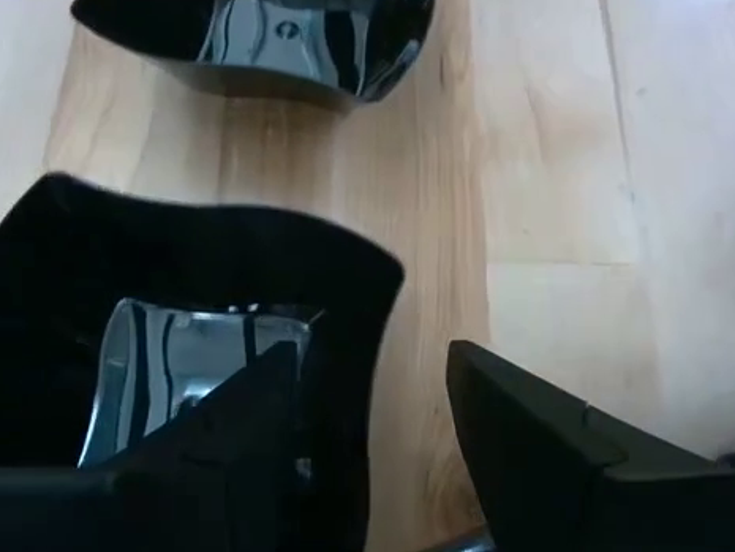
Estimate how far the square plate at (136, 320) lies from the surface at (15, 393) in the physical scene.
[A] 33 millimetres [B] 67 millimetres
[A] 33 millimetres
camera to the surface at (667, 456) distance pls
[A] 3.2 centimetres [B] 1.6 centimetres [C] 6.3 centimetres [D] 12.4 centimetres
[C] 6.3 centimetres
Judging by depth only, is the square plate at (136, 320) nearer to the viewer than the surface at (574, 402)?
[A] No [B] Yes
[A] No
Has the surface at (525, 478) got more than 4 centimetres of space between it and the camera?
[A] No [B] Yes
[B] Yes
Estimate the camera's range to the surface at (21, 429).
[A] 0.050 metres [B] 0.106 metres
[B] 0.106 metres
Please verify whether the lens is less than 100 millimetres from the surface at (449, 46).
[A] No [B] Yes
[A] No
